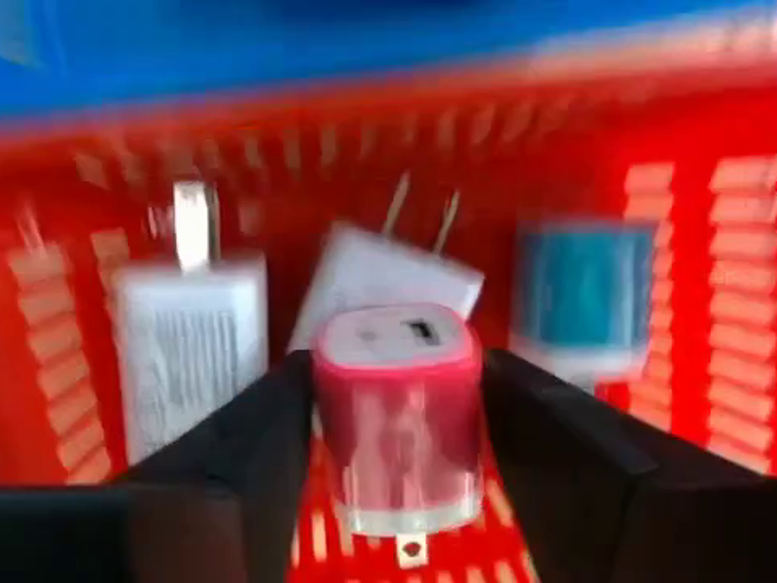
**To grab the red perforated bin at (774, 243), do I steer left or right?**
Right.

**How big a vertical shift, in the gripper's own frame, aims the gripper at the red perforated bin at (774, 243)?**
Up by 3 cm.

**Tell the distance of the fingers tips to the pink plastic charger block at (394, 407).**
2 cm.

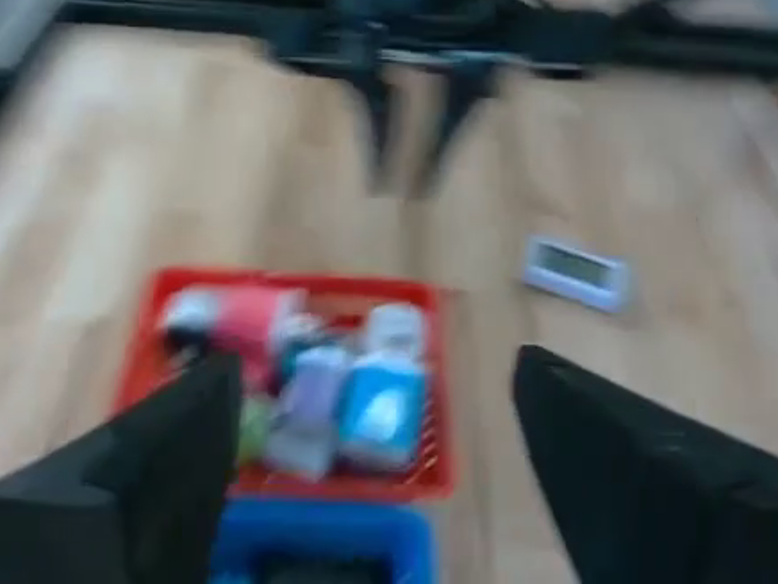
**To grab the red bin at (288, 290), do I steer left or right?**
Left.

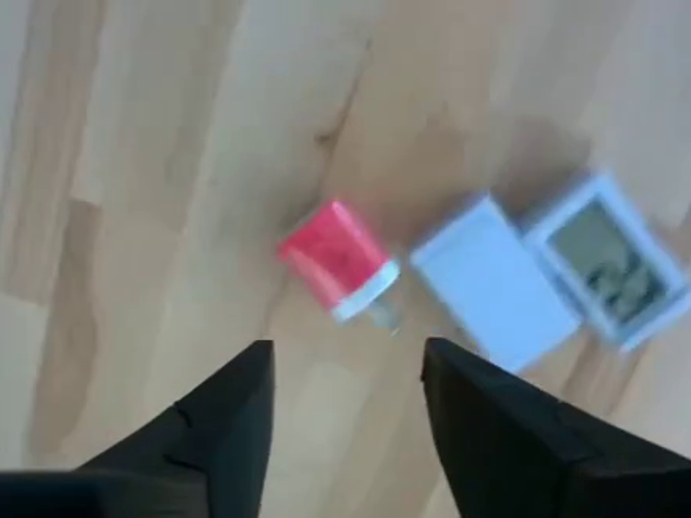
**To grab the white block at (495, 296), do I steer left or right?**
Right.

